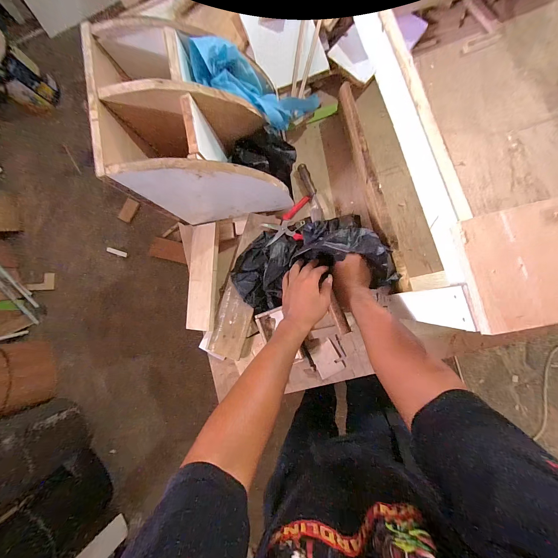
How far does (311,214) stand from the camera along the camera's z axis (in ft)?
2.035

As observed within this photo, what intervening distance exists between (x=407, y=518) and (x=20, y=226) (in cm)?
194.9

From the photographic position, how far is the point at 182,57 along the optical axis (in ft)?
1.490

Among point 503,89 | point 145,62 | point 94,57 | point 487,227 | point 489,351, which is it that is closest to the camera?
point 487,227

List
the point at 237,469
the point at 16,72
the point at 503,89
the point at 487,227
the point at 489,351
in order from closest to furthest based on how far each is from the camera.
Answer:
the point at 487,227 → the point at 237,469 → the point at 503,89 → the point at 489,351 → the point at 16,72

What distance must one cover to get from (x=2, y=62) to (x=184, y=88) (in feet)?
5.529

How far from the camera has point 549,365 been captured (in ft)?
3.734

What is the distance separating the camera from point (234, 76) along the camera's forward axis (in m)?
0.486

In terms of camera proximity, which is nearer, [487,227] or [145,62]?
[487,227]

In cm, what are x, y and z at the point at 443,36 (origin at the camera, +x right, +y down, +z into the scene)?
(41.4, -61.0, 63.1)

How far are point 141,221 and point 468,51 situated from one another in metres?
1.482

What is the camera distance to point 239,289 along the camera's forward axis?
0.627m

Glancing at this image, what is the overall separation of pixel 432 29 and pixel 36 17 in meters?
2.208

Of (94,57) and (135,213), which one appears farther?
(135,213)

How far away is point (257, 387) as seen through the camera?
383mm

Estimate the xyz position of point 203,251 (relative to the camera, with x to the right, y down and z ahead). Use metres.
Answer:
(-0.201, -0.073, 0.668)

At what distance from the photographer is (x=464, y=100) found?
2.040 feet

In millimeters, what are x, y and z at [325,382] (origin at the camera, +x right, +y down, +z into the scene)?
(117, 259, 625)

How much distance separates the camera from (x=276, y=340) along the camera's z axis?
16.78 inches

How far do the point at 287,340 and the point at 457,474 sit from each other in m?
0.261

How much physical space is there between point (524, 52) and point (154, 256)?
1.649m

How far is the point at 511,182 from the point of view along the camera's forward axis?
1.943ft

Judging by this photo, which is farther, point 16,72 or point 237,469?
point 16,72
